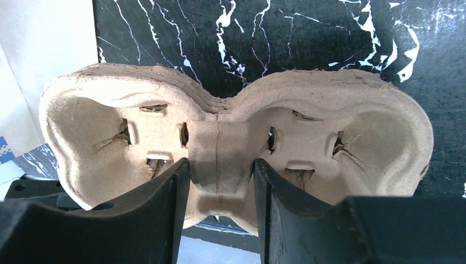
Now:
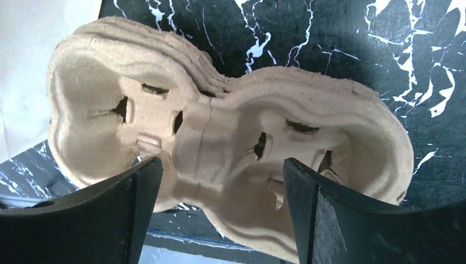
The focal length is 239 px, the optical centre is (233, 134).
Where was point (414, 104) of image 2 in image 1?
[380, 68]
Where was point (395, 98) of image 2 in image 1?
[361, 63]
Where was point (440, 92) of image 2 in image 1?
[406, 53]
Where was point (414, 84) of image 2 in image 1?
[377, 46]
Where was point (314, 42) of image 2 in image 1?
[275, 6]
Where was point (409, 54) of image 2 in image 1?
[368, 12]
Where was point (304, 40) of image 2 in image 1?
[266, 5]
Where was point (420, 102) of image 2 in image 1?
[386, 65]
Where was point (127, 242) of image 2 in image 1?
on the gripper
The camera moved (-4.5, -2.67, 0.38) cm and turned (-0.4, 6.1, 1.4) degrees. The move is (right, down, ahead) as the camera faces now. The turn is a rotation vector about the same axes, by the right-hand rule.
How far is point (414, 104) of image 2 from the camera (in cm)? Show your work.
In image 1: (380, 68)
Lens distortion: small
With the camera's turn undone = (380, 68) rotated by (0.4, -6.1, -1.4) degrees = (346, 67)
Parallax in x = 346 - 414 = -68 px
Pixels from centre = 346 - 233 = 113 px
Depth = (focal length * move right - pixels from centre * move ahead) / parallax = (239 * (-4.5) - 113 * 0.38) / (-68) = (-1075.5 - 42.94) / (-68) = -1118.44 / (-68) = 16.4 cm
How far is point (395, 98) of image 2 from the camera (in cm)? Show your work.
In image 1: (361, 63)
Lens distortion: small
With the camera's turn undone = (361, 63) rotated by (0.4, -6.1, -1.4) degrees = (328, 62)
Parallax in x = 328 - 395 = -67 px
Pixels from centre = 328 - 233 = 95 px
Depth = (focal length * move right - pixels from centre * move ahead) / parallax = (239 * (-4.5) - 95 * 0.38) / (-67) = (-1075.5 - 36.1) / (-67) = -1111.6 / (-67) = 16.6 cm
